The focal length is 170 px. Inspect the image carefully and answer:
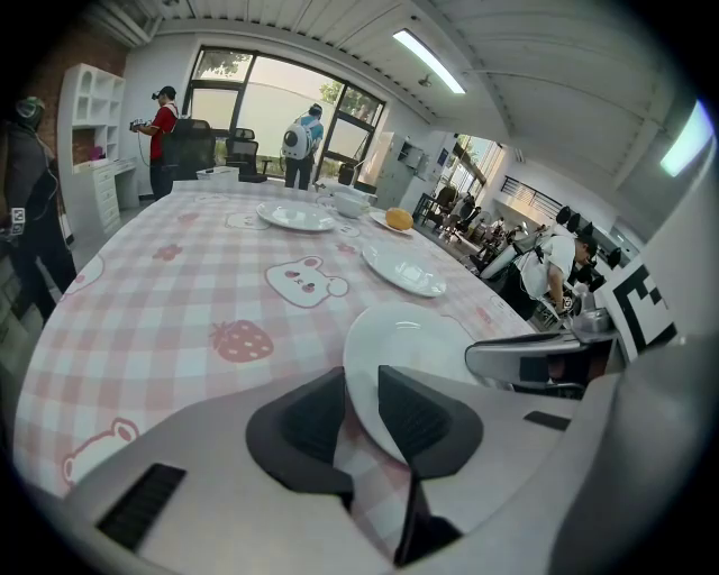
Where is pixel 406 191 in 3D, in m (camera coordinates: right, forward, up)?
(1.066, 3.556, 2.159)

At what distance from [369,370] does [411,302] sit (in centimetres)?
12.3

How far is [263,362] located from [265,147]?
3655 millimetres

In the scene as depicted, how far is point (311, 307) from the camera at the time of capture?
151 millimetres

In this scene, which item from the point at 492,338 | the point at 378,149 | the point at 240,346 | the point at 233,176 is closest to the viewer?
the point at 240,346

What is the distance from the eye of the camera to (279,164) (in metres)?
2.585

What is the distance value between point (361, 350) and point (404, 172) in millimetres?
4071

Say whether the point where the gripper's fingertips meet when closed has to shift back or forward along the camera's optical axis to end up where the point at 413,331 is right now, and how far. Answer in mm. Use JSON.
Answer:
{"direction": "forward", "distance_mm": 34}

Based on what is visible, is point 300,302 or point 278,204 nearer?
point 300,302

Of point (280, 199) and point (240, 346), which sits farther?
point (280, 199)

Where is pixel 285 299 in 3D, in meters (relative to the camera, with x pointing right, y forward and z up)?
(-0.067, 0.148, -0.013)

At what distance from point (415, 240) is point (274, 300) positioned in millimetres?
432

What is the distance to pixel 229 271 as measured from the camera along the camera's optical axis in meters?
0.147

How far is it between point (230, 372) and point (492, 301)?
1.506 feet

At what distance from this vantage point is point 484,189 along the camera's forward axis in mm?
5306

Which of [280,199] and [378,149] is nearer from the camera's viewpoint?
[280,199]

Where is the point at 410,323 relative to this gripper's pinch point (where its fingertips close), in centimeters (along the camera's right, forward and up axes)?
(3.7, 3.6, 1.9)

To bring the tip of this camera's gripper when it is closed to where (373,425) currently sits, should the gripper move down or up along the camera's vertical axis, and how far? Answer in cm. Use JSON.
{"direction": "down", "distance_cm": 3.2}

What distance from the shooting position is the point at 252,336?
0.357 feet

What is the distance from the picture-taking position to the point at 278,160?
2.521m

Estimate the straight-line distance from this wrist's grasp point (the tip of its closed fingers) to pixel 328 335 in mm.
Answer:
43

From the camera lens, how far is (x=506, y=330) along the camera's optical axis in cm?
24.9

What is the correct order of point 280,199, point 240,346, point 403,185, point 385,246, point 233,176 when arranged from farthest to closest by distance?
1. point 403,185
2. point 233,176
3. point 280,199
4. point 385,246
5. point 240,346

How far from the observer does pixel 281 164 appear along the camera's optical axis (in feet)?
8.547

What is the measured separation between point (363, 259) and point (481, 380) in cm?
21.5

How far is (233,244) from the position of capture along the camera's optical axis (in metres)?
0.183

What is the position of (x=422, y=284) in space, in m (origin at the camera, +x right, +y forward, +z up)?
(0.098, 0.254, 0.001)
